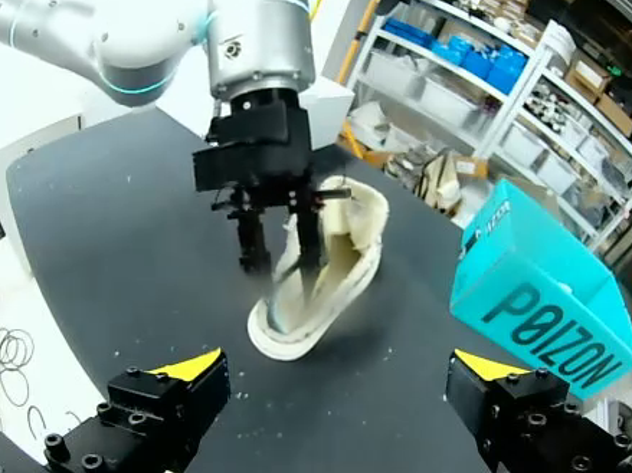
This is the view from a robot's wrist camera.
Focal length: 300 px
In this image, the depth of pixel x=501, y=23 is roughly 57.3 inches.
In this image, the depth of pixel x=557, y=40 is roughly 47.6 inches.
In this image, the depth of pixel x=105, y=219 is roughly 14.5 inches.
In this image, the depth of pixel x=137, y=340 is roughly 10.8 inches.
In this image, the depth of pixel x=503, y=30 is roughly 57.8 inches.
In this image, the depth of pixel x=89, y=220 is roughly 14.0 inches.
